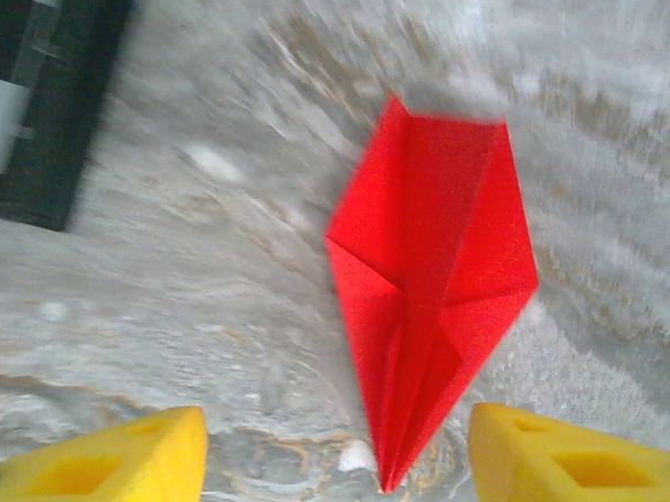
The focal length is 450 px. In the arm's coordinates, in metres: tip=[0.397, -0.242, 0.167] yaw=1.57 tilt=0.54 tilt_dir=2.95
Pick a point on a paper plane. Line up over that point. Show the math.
Paper plane: at (438, 262)
Where the gripper would land: (304, 350)
Error right in the picture ≈ 0.064 m
Error up in the picture ≈ 0.045 m
Picture right, in the arm's axes = (cos(yaw), sin(yaw)) = (cos(1.57), sin(1.57)) = (0.001, 1.000)
Picture up, in the arm's axes = (-sin(yaw), cos(yaw)) = (-1.000, 0.001)
Move = error right × picture right + error up × picture up = 0.064 × (0.001, 1.000) + 0.045 × (-1.000, 0.001) = (-0.045, 0.064) m
Goal = tip + move = (0.397, -0.242) + (-0.045, 0.064) = (0.352, -0.178) m
Distance to move = √((-0.045)² + 0.064²) = 0.078 m
Lined up before moving (within 0.02 m)? 0.078 ≥ 0.02, so no
